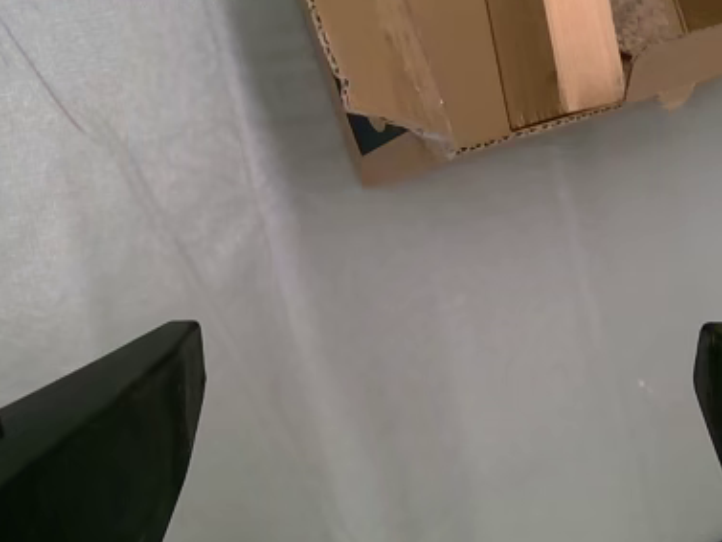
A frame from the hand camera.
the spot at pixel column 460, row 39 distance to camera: 39.5 cm
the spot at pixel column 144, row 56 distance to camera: 34.9 cm
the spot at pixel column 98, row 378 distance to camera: 8.5 cm
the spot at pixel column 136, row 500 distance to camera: 8.5 cm
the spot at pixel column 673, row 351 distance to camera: 43.4 cm
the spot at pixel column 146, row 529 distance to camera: 8.9 cm
